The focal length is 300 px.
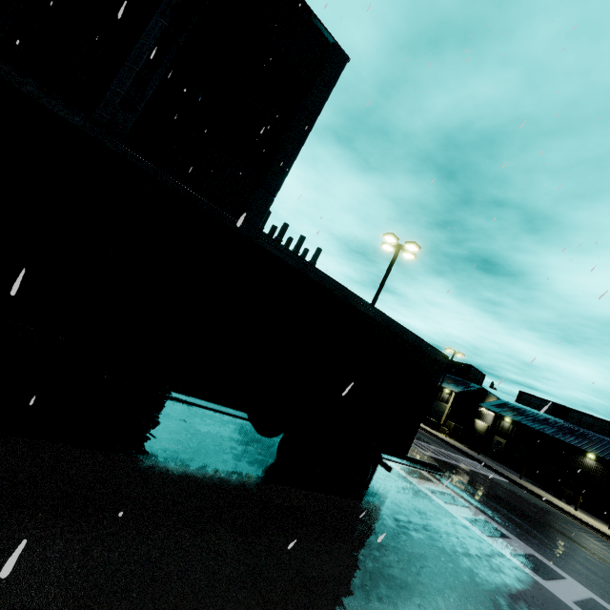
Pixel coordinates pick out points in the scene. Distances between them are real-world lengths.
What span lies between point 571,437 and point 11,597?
158 feet

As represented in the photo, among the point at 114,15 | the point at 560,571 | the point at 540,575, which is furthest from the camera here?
the point at 114,15

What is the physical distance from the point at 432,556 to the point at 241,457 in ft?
14.0

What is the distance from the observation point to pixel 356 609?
12.4 feet

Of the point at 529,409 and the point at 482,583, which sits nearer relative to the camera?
the point at 482,583

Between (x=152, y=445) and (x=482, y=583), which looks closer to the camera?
(x=152, y=445)

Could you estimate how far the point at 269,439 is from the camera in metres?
7.99

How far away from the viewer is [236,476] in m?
5.47

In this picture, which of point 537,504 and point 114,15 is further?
point 537,504

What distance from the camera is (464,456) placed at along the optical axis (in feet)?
89.9

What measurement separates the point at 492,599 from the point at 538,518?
13766mm

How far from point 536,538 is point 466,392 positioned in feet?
118

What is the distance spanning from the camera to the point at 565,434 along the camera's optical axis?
118ft

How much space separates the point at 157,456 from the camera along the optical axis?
16.1 feet

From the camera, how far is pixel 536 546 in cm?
1030

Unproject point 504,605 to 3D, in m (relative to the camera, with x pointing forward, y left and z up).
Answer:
(5.58, -3.65, -5.50)

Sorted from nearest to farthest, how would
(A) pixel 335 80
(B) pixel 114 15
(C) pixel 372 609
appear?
(C) pixel 372 609
(B) pixel 114 15
(A) pixel 335 80

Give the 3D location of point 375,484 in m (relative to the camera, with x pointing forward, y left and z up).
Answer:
(8.56, -1.97, -5.04)

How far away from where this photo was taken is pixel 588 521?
21.8 meters

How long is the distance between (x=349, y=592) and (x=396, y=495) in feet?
17.2

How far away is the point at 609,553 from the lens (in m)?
15.5

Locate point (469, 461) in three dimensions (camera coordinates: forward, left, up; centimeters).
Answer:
(2488, -1341, -1279)

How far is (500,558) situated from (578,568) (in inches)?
210
